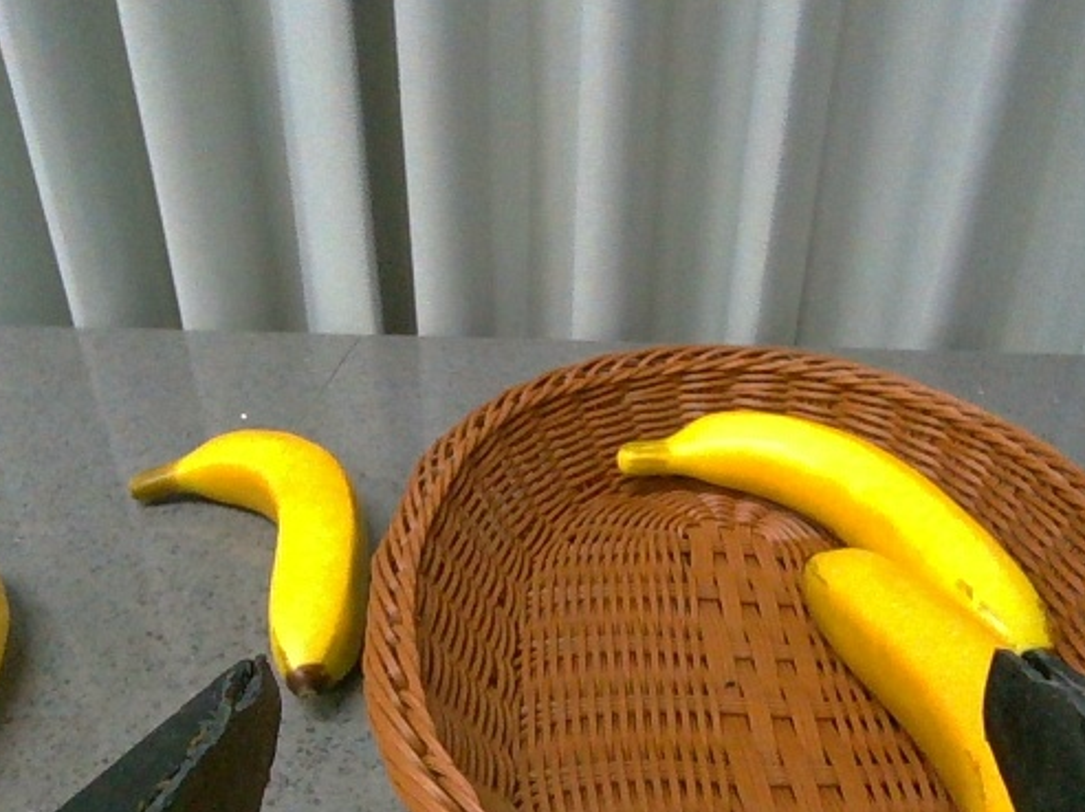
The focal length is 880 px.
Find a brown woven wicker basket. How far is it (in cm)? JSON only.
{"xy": [628, 742], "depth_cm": 28.9}
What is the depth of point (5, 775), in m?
0.287
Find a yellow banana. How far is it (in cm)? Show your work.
Position in the image: (828, 474)
Edge pixels: (682, 429), (1030, 583)
Apparent span = √((1030 - 682)² + (583 - 429)²) = 381 px
Actual span ≈ 15.8 cm
Depth = focal length × actual span / apparent span = 880 × 15.8 / 381 = 36.5 cm
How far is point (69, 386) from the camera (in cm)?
55.4
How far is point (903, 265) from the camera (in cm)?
62.5
